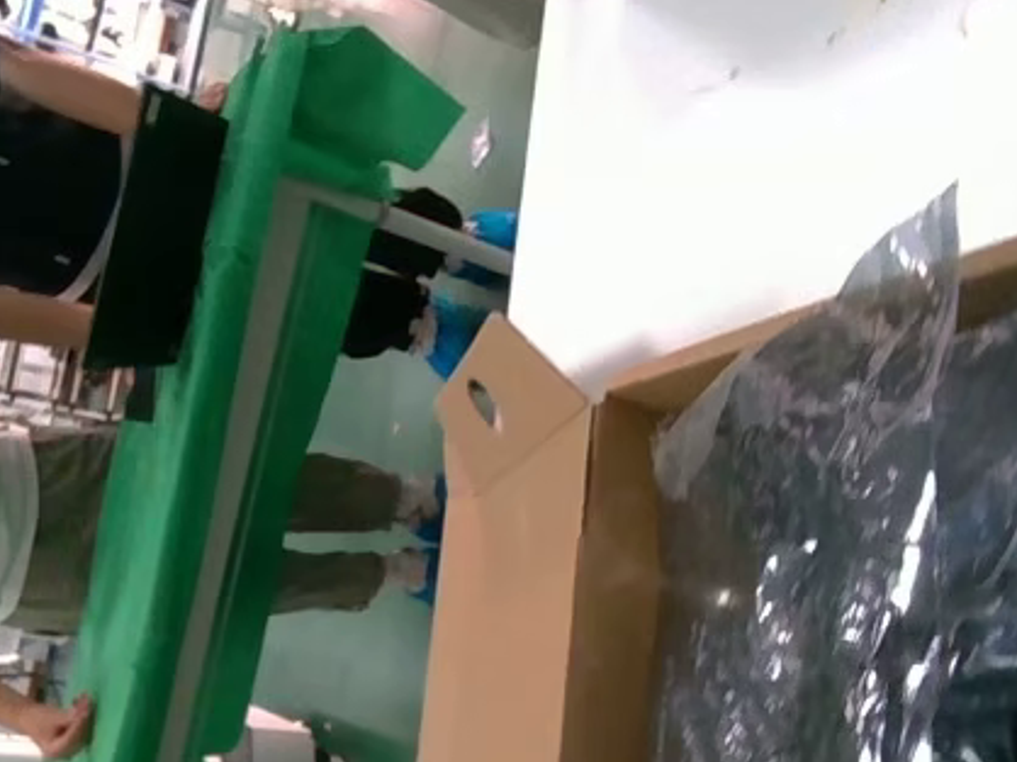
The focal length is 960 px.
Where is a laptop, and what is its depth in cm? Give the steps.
Location: (149, 283)
Opposite edges: (131, 367), (184, 102)
Apparent span = sqrt((184 - 131)^2 + (367 - 102)^2) = 270 px
Real span: about 31.9 cm
Depth = focal length * real span / apparent span = 960 * 31.9 / 270 = 113.4 cm
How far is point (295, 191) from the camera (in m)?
1.377
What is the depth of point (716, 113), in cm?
36.6
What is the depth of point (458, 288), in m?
2.250
